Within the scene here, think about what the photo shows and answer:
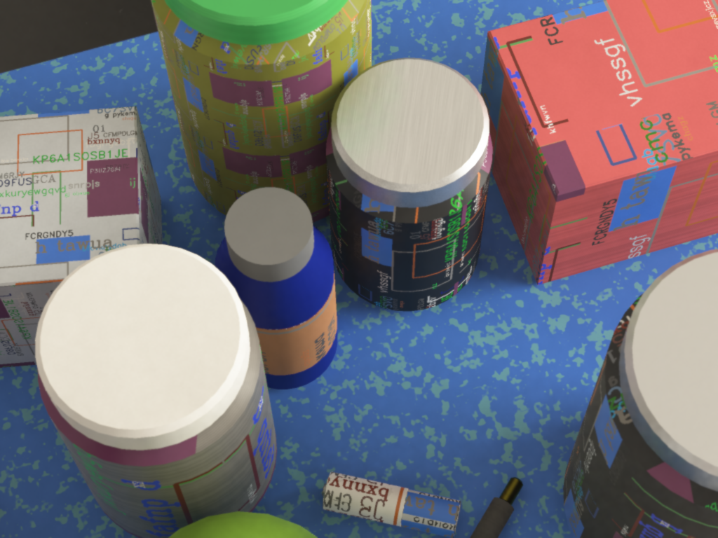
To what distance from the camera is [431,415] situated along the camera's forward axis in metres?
0.578

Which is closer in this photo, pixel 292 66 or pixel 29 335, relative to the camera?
pixel 292 66

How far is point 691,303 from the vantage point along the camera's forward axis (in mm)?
445

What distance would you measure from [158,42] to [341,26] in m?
0.172

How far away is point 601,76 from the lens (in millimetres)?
557

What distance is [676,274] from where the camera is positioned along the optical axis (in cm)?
44.9

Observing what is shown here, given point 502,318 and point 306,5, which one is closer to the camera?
point 306,5

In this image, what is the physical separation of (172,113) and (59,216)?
0.389ft

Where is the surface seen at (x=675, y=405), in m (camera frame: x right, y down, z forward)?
(0.091, 0.039, 0.430)

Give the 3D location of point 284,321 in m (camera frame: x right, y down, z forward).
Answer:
(-0.026, 0.019, 0.527)

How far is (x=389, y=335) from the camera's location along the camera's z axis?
59.4 cm

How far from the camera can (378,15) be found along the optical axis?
26.09 inches

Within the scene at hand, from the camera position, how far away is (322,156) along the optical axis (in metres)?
0.568

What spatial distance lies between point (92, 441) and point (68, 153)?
0.126 meters

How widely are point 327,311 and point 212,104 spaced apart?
0.281 feet

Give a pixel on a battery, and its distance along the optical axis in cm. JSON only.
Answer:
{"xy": [391, 504], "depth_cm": 54.8}

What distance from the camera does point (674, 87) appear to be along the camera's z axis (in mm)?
555

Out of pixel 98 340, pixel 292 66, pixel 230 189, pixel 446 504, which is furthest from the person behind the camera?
pixel 230 189
